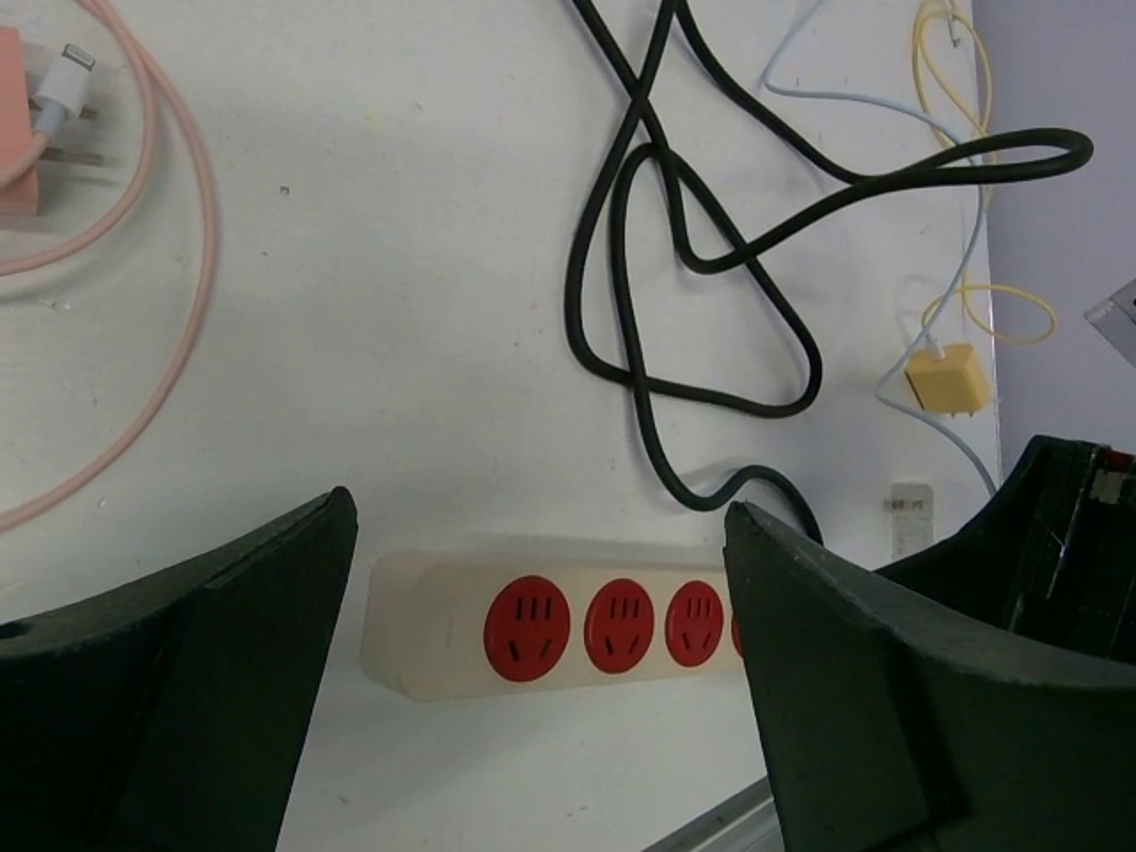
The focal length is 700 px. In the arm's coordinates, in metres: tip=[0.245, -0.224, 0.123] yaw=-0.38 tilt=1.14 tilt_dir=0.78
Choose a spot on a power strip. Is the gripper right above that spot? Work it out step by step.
Power strip: at (464, 625)
Spot straight below the gripper: (331, 506)
Error right in the image ≈ 0.036 m
Error up in the image ≈ -0.038 m
Image right, in the arm's axes = (cos(yaw), sin(yaw)) = (cos(-0.38), sin(-0.38)) = (0.929, -0.371)
Image up, in the arm's axes = (-sin(yaw), cos(yaw)) = (0.371, 0.929)
Move = error right * image right + error up * image up = 0.036 * (0.929, -0.371) + (-0.038) * (0.371, 0.929) = (0.019, -0.049) m
Goal = tip + move = (0.245, -0.224) + (0.019, -0.049) = (0.264, -0.273) m
Length of the move = sqrt(0.019^2 + (-0.049)^2) = 0.053 m
Lined up (within 0.02 m)? 0.053 >= 0.02, so no
